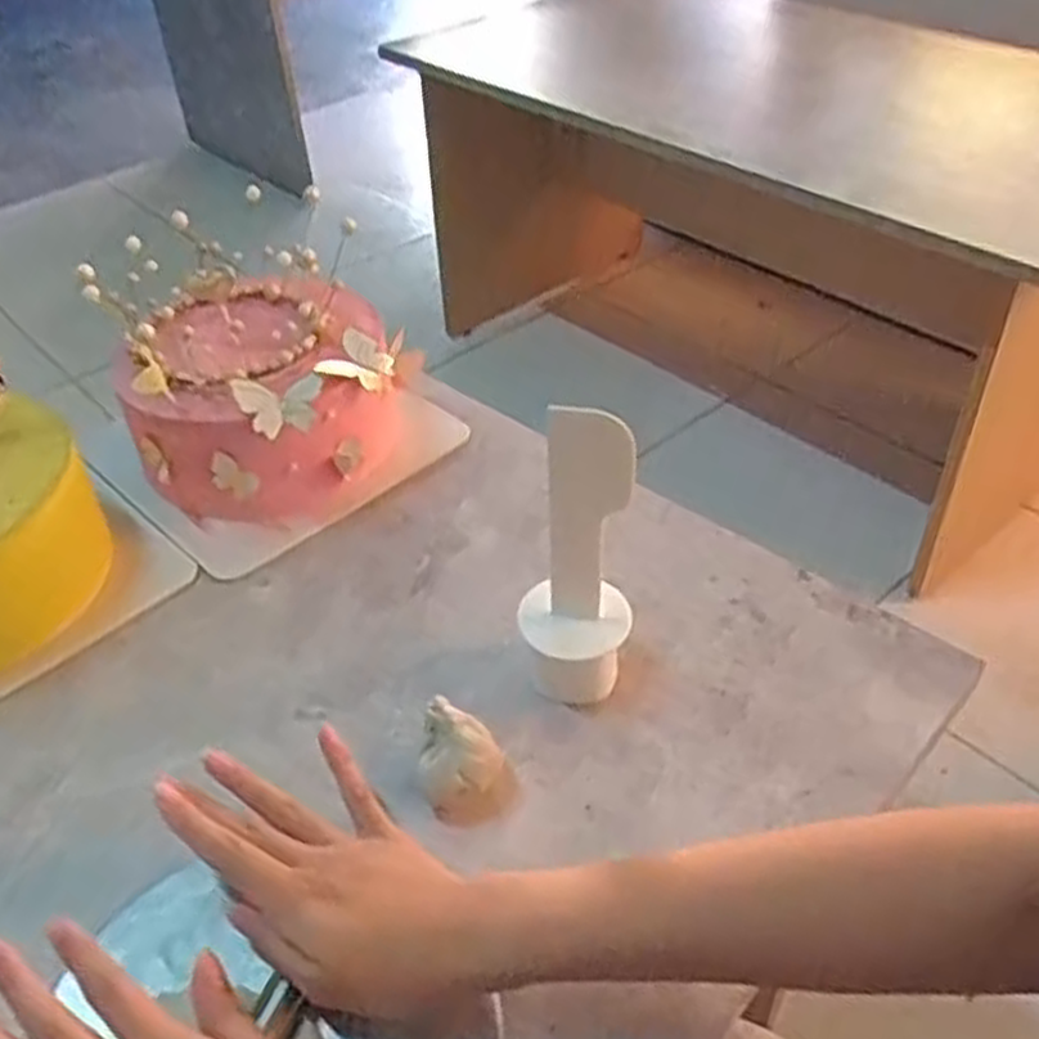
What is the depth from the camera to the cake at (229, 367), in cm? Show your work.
Edge pixels: (116, 369), (421, 369)
Real size parallel to the image plane ≈ 19.7 cm
Apparent size = 421 - 116 = 305 px
Focal length ≈ 1000 px
Distance from the camera = focal length * real size / apparent size = 1000 * 19.7 / 305 = 64.6 cm
